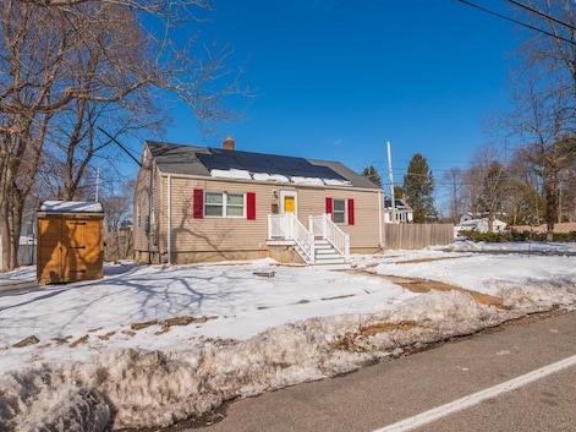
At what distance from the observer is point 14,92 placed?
20.9 ft

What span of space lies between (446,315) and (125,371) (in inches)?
182

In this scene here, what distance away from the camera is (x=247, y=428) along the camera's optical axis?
300cm

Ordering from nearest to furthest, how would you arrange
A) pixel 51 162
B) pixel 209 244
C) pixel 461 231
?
1. pixel 209 244
2. pixel 51 162
3. pixel 461 231

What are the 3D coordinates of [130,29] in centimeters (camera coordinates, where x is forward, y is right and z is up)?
(875, -346, 406)

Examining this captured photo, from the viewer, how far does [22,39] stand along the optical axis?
7638 mm

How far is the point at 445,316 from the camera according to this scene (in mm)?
6176

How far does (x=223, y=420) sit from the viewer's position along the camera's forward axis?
3.14 m

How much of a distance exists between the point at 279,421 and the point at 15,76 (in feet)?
25.4

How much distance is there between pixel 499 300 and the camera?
7482 millimetres

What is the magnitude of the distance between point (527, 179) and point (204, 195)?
150ft

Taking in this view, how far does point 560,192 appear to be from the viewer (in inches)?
1818

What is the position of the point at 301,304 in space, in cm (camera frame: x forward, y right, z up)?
(698, 21, -150)

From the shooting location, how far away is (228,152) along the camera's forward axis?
64.5 ft

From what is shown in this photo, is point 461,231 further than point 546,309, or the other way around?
point 461,231

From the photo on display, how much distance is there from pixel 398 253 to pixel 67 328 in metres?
15.8

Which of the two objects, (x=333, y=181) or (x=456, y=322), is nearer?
(x=456, y=322)

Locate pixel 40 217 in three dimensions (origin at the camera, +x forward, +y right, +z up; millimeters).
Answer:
(9531, -6045, -31)

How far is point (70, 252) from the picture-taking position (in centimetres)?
993

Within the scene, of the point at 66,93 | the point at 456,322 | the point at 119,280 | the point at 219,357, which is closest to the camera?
the point at 219,357

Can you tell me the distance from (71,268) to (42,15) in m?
5.74

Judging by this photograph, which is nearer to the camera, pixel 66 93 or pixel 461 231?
pixel 66 93

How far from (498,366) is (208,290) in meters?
5.36
